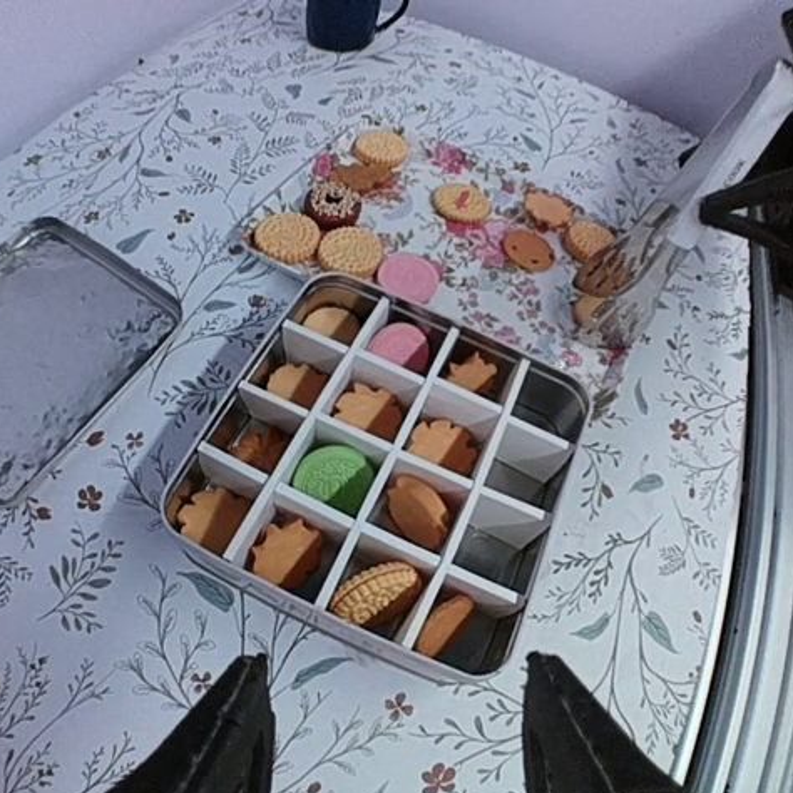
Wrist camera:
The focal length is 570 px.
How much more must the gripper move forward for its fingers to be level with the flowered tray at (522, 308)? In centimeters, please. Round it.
34 centimeters along the approach axis.
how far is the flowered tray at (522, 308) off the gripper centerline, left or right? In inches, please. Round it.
4 inches to the right to line up with the flowered tray at (522, 308).
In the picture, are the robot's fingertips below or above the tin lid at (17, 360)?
The robot's fingertips appear below the tin lid at (17, 360) in the picture.
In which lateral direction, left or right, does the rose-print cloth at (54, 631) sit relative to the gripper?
Left, no doubt.
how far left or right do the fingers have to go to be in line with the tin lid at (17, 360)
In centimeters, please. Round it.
I'd say 26 centimeters to the left.
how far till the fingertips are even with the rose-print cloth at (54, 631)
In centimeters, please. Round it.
About 11 centimeters.
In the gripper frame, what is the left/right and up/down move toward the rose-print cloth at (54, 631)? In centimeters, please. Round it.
The sideways and vertical offset from the gripper's axis to the rose-print cloth at (54, 631) is 19 centimeters to the left and 14 centimeters down.
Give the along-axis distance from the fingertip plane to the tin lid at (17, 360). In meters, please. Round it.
Looks like 0.25 meters.
